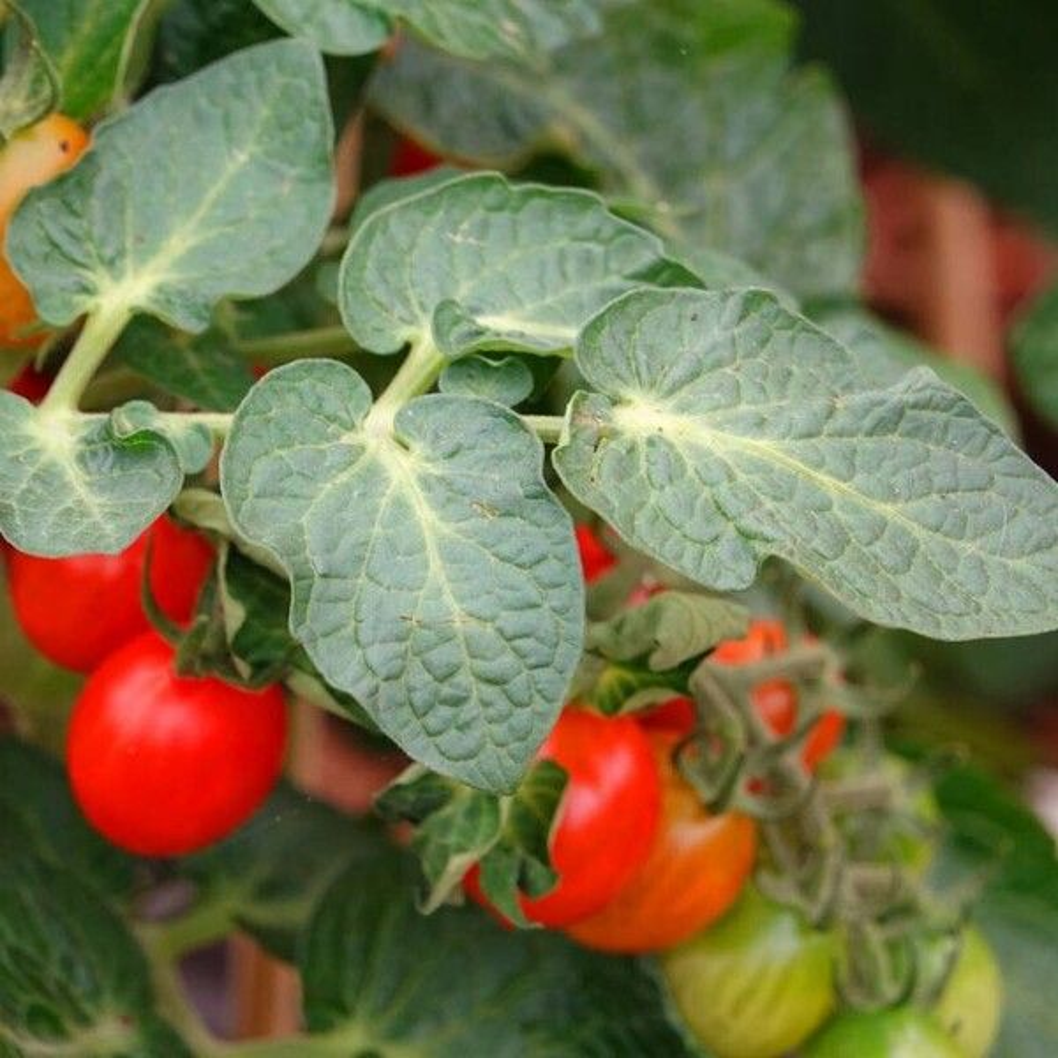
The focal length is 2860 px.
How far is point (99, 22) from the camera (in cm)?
33.9
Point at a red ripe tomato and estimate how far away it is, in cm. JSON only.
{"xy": [170, 752], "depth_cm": 33.1}
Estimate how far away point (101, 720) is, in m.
0.334
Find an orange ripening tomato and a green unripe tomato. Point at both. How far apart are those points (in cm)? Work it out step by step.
Orange ripening tomato: at (676, 871), depth ≈ 35.4 cm
Green unripe tomato: at (753, 981), depth ≈ 36.6 cm
Offset in the image plane ≈ 1.9 cm
Depth offset = 36.6 − 35.4 = 1.2 cm
Straight-line distance = √(offset in the image plane² + depth offset²) = √(1.9² + 1.2²) = 2.2 cm
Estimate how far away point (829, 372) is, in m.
0.308
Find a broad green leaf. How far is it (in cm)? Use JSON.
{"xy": [415, 561], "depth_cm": 29.5}
